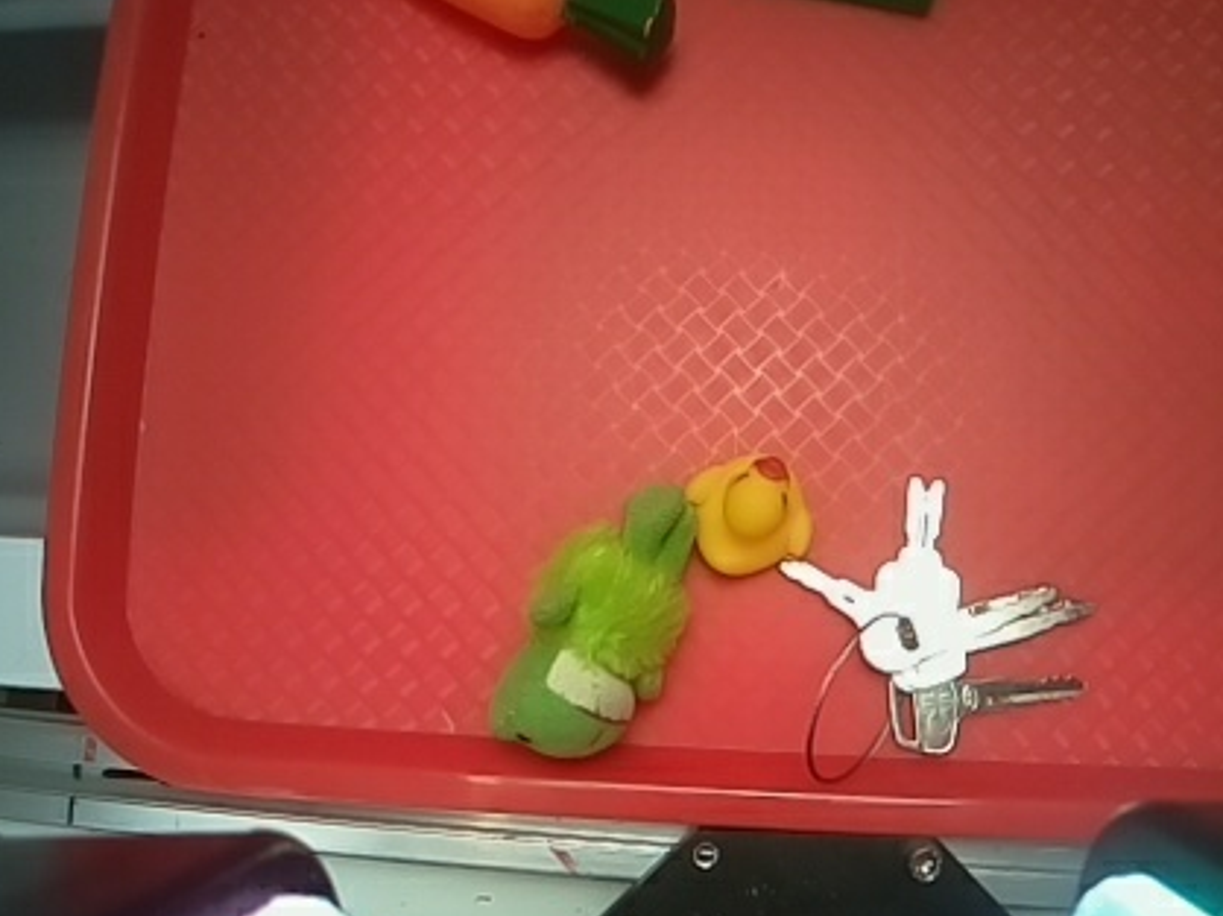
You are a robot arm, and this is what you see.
- To spot the red tray seen at (1101,247) near the end of an edge-to-edge sweep of the photo, should the sweep begin at the left or right edge?
- left
- With the camera turning leftward, would whatever is at the centre of the current view leave the shot earlier or later than the red tray seen at (1101,247)?
- later
